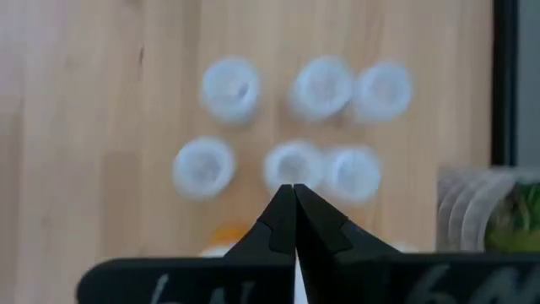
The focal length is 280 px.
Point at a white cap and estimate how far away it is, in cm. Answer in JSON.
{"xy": [231, 83], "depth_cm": 14.8}
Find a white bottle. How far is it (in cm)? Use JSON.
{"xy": [321, 93], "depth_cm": 15.4}
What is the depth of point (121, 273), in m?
0.035
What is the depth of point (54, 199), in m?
0.335
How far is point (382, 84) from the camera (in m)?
0.161
